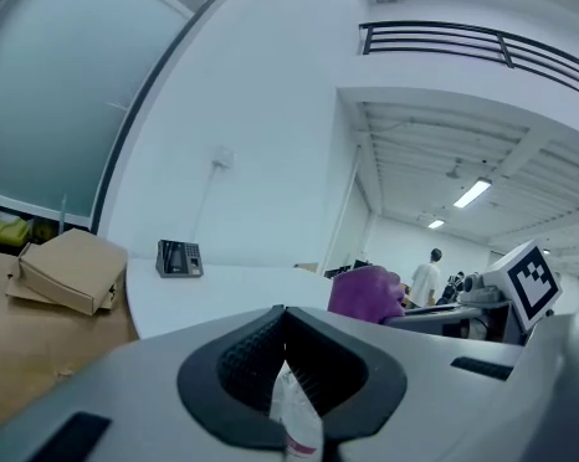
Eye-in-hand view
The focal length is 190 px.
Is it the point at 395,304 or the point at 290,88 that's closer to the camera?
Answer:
point at 395,304
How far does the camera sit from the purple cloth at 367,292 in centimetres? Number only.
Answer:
18.3
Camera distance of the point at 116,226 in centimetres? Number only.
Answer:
49.3
